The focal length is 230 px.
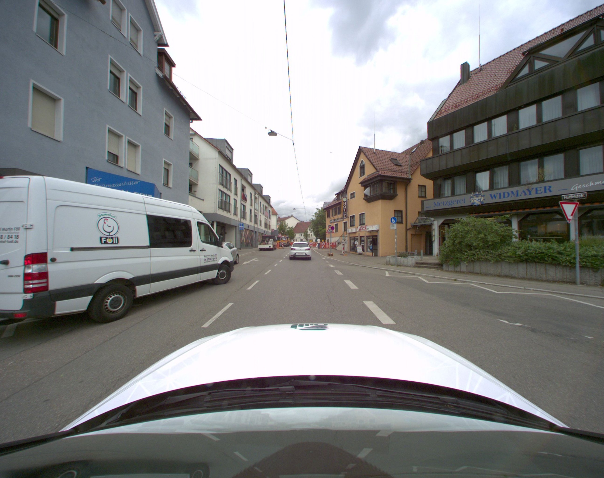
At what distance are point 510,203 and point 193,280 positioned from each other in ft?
50.4

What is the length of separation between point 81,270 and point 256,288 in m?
4.12

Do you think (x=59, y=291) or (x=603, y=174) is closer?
(x=59, y=291)

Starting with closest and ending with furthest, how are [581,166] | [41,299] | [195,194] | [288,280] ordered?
1. [41,299]
2. [288,280]
3. [581,166]
4. [195,194]

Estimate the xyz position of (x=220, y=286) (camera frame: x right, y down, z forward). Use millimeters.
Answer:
(-2819, 1598, 7445)

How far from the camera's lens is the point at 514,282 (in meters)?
8.31

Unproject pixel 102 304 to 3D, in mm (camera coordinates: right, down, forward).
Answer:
(-3714, 1198, 4116)

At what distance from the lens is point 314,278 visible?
898cm

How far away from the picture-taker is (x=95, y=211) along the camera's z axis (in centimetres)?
419

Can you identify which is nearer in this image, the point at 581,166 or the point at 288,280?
the point at 288,280

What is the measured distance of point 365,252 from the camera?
79.0ft

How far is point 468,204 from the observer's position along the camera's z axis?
13.4 m

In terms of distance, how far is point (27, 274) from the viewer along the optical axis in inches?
132

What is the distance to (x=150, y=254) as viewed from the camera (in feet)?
16.9

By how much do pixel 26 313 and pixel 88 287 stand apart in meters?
0.74

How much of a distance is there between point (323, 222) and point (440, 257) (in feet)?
136

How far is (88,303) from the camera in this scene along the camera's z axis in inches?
156

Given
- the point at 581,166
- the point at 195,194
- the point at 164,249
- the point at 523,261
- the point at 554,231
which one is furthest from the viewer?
the point at 195,194

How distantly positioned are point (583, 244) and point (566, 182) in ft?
12.0

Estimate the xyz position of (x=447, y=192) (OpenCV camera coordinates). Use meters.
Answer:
(9.57, -3.01, 15.29)

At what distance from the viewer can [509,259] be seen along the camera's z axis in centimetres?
926

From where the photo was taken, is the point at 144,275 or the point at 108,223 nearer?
the point at 108,223

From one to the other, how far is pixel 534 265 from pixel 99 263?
44.5 ft
